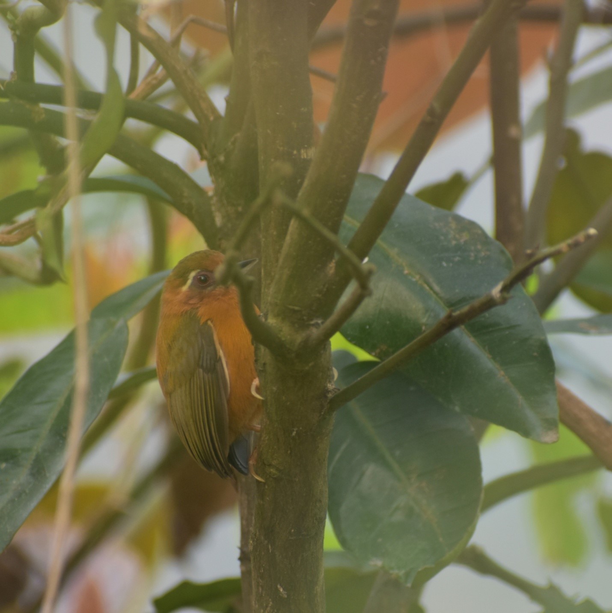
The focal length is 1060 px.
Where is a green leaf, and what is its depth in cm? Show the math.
Location: (443, 283)
Opposite edges: (356, 182), (551, 439)
Size in the image = √((551 - 356)² + (439 - 182)²) = 323 px
Real size ≈ 11.0 cm
Depth = focal length × real size / size in the image = 1060 × 11.0 / 323 = 36.1 cm
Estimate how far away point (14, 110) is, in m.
0.346
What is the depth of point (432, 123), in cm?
26.3
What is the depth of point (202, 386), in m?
0.439
